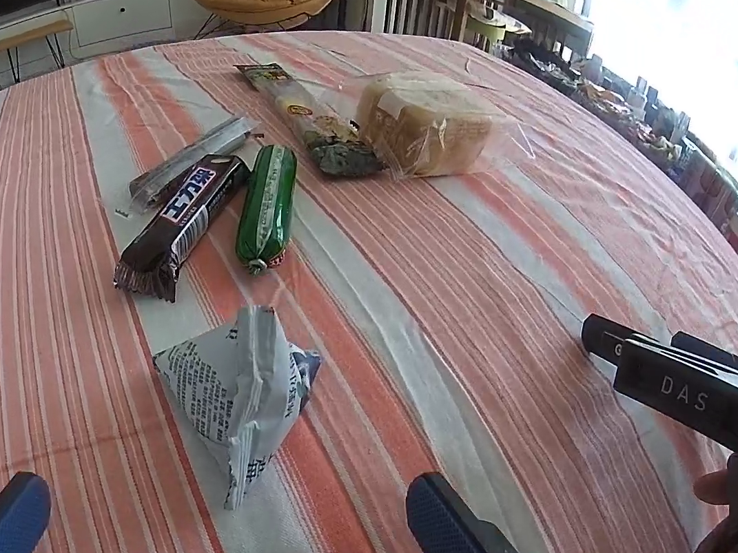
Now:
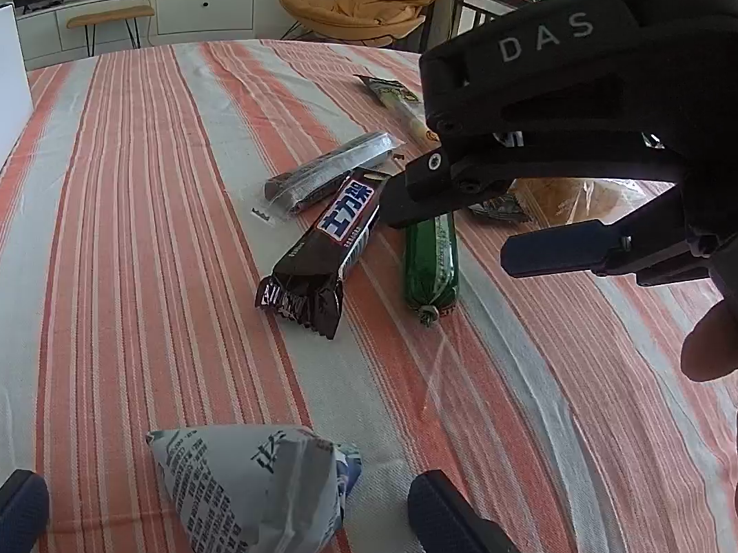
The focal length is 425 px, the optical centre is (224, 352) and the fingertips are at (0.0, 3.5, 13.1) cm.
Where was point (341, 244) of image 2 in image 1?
[177, 225]
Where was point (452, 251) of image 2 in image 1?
[276, 210]
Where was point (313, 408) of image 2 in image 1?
[157, 357]
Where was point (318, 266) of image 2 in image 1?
[157, 246]
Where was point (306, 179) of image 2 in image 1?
[160, 175]
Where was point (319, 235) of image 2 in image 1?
[160, 221]
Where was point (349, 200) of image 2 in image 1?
[191, 185]
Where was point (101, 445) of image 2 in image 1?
[6, 414]
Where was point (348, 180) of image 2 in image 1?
[195, 168]
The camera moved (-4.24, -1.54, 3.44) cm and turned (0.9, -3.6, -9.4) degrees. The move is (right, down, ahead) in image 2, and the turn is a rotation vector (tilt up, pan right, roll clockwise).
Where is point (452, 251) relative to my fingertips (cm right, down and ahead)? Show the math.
Same point in image 1: (276, 210)
Lens distortion: too large to triangulate
Depth by eye ≈ 14.3 cm
Right of the camera ≈ 8.7 cm
Down from the camera ≈ -3.9 cm
Offset = (right, down, depth) - fingertips = (8.7, -3.9, 14.3) - (0.0, 3.5, 13.1) = (8.7, -7.4, 1.2) cm
Is that point where the fingertips would close? no
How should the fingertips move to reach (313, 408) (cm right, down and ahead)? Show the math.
Same point in image 1: (157, 357)
Lens distortion: small
With the camera's turn undone = (157, 357) rotated by (-0.9, 3.6, 9.4) degrees = (184, 355)
Parallax in x = 184 - 313 = -129 px
Pixels from centre = 184 - 224 = -40 px
Depth = (focal length × move right - pixels from centre × move ahead) / parallax = (425 × (-4.24) - (-40) × 3.44) / (-129) = (-1802 - (-137.6)) / (-129) = -1664.4 / (-129) = 12.9 cm
Right of the camera = (x - centre x) × depth / focal length = (313 - 224) × 12.9 / 425 = 2.7 cm
Down from the camera = (y - centre y) × depth / focal length = (408 - 352) × 12.9 / 425 = 1.7 cm
Offset = (right, down, depth) - fingertips = (2.7, 1.7, 12.9) - (0.0, 3.5, 13.1) = (2.7, -1.8, -0.2) cm
Is that point where the fingertips would close? maybe
